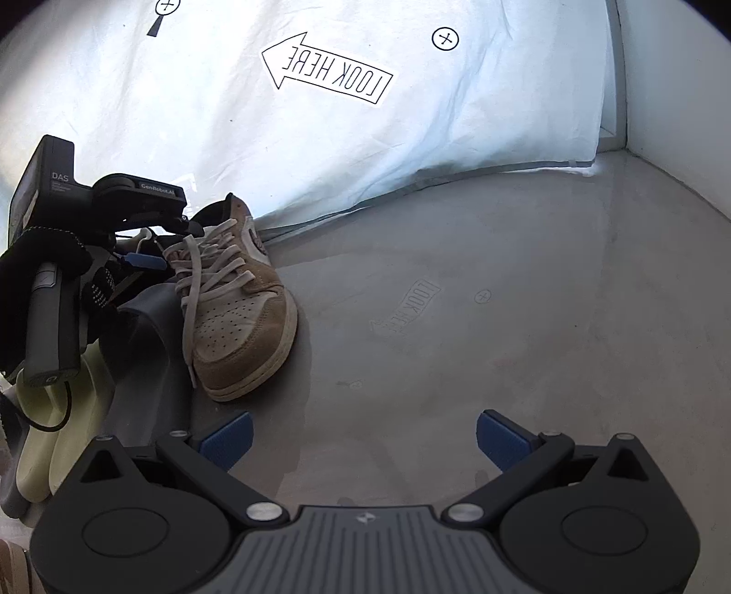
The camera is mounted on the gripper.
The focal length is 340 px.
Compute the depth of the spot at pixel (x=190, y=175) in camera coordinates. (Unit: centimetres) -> 33.1
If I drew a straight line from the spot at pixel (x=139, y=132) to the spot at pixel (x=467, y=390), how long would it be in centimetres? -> 41.5
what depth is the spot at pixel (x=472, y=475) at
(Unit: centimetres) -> 17.1
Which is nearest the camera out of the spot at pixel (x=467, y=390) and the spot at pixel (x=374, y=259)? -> spot at pixel (x=467, y=390)
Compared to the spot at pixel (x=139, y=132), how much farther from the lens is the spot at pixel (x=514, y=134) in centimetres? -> 6.7
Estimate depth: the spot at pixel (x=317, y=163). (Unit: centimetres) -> 33.4
